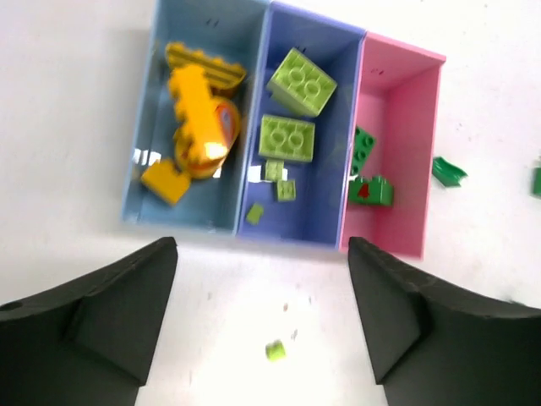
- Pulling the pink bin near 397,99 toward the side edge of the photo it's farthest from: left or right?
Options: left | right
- left
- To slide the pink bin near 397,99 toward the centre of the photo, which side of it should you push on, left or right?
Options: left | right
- right
